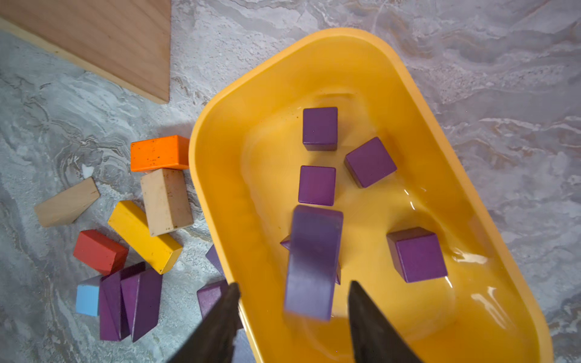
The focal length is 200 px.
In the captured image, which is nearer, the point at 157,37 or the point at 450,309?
the point at 450,309

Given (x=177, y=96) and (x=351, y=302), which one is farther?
(x=177, y=96)

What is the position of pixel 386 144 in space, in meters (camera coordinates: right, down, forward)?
(0.086, -0.028, 0.183)

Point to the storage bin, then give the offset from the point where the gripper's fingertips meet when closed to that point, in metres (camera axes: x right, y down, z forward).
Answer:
(220, 188), offset (-0.060, -0.042, 0.078)

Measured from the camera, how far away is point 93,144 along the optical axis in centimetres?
26.7

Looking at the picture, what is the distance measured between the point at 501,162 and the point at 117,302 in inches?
14.93

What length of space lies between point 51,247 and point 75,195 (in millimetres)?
85

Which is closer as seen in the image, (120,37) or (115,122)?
(120,37)

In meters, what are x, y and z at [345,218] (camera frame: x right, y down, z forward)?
(0.051, 0.035, 0.191)

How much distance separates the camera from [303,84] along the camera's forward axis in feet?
0.580

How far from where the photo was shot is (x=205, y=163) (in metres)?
0.166

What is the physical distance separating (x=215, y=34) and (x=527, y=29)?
0.296 metres

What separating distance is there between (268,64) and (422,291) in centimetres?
21.2

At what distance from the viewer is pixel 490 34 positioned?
176 millimetres

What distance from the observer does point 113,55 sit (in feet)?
0.600

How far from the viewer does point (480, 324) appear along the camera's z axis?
0.142 metres

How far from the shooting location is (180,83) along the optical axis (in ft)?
0.796

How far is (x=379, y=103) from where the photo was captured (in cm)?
16.6
